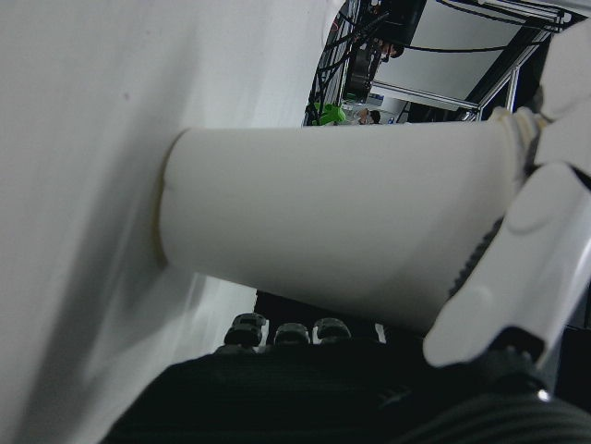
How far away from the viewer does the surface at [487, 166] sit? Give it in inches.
4.1
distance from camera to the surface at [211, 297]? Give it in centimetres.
25.5
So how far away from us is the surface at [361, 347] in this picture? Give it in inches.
4.1
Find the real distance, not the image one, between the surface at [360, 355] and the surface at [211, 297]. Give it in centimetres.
16.9
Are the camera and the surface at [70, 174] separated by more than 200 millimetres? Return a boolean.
false
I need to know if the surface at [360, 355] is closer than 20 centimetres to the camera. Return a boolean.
true
